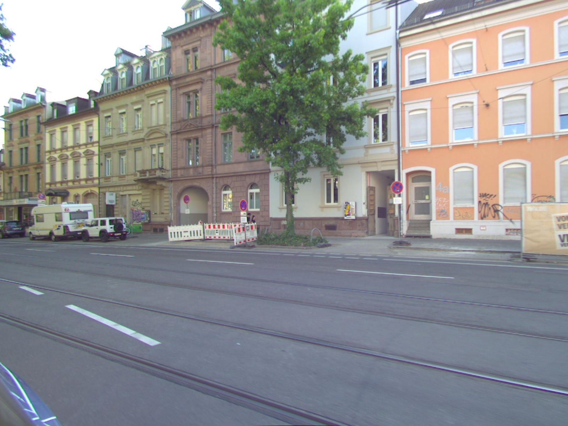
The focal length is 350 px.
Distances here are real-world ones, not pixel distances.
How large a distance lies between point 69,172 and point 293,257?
35.0m

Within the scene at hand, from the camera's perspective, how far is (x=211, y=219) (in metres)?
27.8

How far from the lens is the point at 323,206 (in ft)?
73.6

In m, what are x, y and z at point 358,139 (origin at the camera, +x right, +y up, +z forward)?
(3.92, 3.74, 18.44)

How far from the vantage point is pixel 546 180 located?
16.1 metres

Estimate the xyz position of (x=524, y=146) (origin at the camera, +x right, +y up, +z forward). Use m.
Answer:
(11.66, 3.15, 16.61)

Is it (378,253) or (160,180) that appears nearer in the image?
(378,253)

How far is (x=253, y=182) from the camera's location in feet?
84.0

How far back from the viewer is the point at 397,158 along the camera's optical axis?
19.8 m

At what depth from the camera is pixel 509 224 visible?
1689 cm

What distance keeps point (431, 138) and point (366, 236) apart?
6500 millimetres

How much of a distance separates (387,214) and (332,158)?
27.7ft

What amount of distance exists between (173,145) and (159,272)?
71.2 ft

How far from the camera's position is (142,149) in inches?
1276

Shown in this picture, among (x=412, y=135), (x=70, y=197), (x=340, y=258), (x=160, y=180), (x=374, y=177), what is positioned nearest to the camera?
(x=340, y=258)

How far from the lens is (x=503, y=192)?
17.2 m

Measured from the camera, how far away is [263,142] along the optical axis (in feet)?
58.5

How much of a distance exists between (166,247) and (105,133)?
20731 mm

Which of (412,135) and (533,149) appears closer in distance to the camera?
(533,149)

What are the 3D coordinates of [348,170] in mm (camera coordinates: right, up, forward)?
(3998, 2502, 21583)

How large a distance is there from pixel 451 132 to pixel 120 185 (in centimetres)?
2852

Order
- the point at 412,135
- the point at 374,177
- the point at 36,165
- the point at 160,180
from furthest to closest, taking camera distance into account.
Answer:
the point at 36,165
the point at 160,180
the point at 374,177
the point at 412,135

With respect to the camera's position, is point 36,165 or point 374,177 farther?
point 36,165
